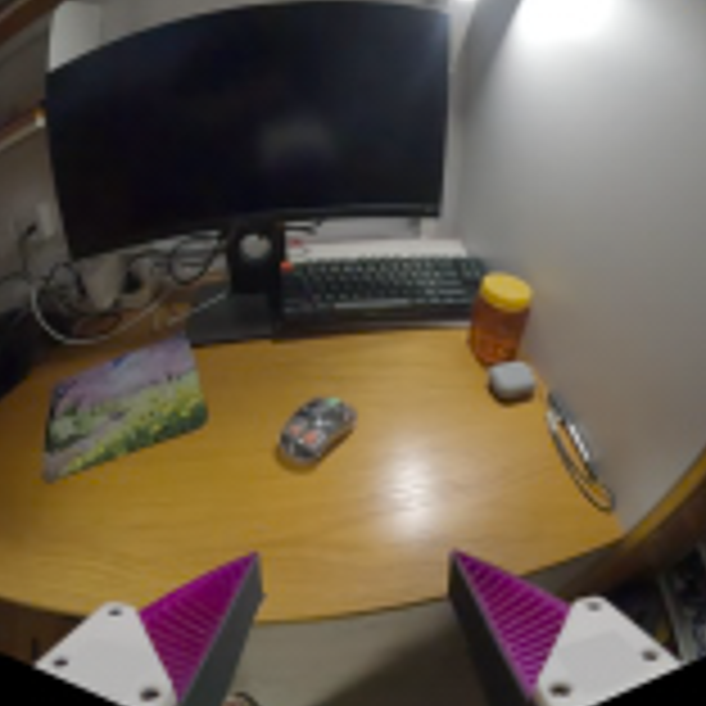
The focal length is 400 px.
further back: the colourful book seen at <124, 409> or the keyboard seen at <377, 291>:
the keyboard
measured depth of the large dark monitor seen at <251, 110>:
42 cm
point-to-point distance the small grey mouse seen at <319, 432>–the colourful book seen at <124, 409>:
29 cm
